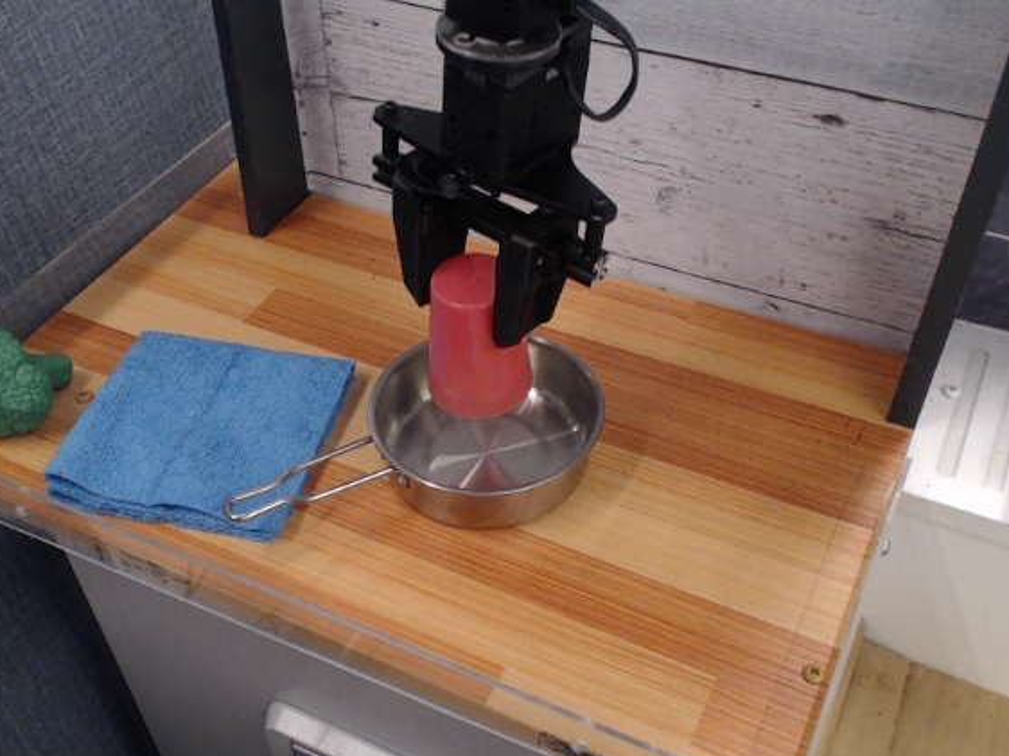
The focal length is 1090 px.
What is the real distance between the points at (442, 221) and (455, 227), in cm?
0.6
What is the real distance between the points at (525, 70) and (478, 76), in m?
0.018
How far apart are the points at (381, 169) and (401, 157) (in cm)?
0.9
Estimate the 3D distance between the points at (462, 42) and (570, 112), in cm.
5.6
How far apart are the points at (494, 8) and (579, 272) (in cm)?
9.0
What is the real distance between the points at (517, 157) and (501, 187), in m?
0.011
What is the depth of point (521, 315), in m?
0.390
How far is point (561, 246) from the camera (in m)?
0.372
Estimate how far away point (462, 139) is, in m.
0.366
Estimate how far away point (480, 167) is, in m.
0.368
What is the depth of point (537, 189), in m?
0.364
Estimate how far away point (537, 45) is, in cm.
33.9
